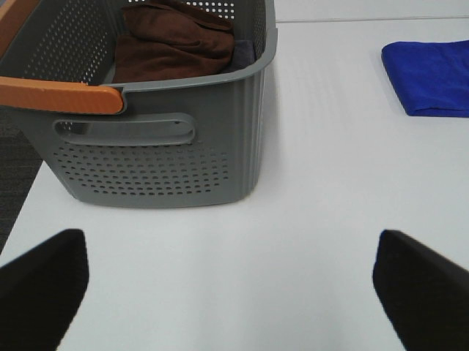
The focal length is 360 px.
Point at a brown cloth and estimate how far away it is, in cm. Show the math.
Location: (176, 40)
Edge pixels: (117, 41), (234, 41)
Span in the image = 234 - 117 = 117 px
True span ≈ 18.0 cm
Depth = focal length · true span / span in the image = 360 · 18.0 / 117 = 55.4 cm
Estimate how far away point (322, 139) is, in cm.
47.2
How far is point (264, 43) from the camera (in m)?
0.326
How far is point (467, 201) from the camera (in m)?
0.405
